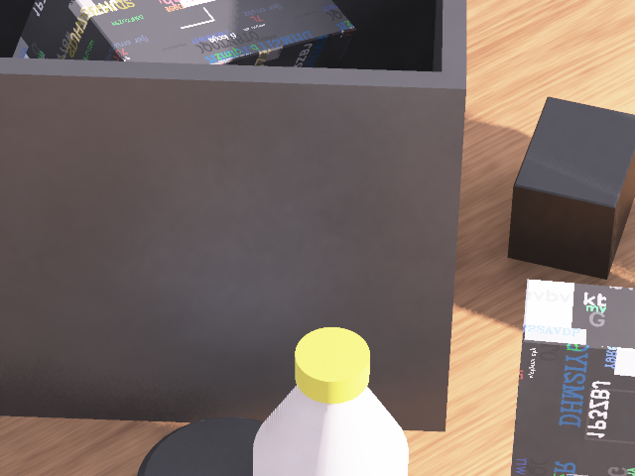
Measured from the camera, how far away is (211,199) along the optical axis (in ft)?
4.181

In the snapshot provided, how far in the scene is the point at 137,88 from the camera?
1.230 m

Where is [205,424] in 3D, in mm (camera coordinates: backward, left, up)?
(-1332, 52, -87)

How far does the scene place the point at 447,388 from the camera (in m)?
1.355

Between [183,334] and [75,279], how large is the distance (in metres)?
0.059

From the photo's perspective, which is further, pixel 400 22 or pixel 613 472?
pixel 400 22

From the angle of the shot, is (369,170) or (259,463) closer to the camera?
(259,463)

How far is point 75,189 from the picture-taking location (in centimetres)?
127.3

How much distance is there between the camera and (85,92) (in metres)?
1.232

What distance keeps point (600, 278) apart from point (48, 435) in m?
0.293

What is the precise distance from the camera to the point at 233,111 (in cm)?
123.7

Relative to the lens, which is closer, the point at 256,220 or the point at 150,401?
the point at 256,220

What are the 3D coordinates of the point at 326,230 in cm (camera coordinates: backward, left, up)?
(-128.5, -0.4, 0.3)

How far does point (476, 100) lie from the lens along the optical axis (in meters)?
1.547

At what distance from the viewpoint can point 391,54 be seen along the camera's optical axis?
57.48 inches

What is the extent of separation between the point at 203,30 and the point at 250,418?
0.603 ft

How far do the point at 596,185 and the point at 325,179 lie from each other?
0.211 m
